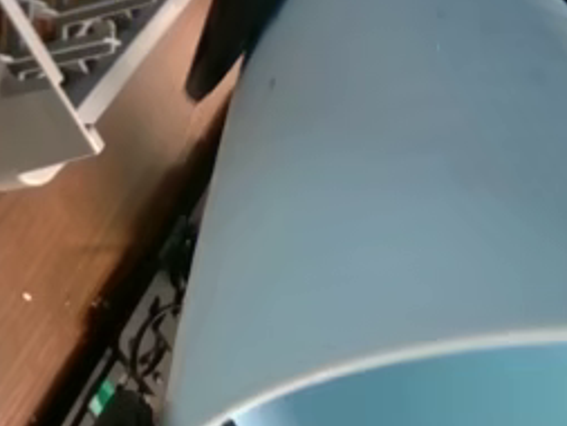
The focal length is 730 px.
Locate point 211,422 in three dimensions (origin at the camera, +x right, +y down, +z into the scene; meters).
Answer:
(-0.007, 0.019, 0.067)

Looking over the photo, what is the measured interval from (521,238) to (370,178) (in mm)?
16

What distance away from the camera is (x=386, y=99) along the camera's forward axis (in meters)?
0.087

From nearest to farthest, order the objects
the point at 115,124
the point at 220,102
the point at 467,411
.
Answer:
the point at 467,411 → the point at 115,124 → the point at 220,102

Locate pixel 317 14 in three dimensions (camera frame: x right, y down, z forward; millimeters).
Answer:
(5, -31, 113)

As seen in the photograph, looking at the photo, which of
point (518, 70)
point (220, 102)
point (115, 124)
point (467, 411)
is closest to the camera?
point (518, 70)

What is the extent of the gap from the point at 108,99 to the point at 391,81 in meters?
0.411

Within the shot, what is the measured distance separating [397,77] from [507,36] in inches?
0.72

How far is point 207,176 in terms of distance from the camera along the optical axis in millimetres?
628

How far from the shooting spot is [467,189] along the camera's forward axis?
0.237ft

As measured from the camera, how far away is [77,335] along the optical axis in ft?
1.606

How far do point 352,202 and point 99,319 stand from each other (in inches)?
18.24

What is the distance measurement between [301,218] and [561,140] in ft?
0.091

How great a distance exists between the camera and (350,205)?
0.075 metres

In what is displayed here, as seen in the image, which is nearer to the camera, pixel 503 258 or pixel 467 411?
pixel 503 258

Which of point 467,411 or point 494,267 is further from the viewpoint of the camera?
point 467,411

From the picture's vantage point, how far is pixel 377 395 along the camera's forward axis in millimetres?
133

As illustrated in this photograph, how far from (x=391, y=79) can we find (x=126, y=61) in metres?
0.420

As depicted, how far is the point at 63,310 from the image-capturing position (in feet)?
1.569

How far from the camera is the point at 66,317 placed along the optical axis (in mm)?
481

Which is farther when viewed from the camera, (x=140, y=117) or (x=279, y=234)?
(x=140, y=117)

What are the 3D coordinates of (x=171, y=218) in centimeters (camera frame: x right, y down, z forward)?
(-9.1, 0.4, 58.5)

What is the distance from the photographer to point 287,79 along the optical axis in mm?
101
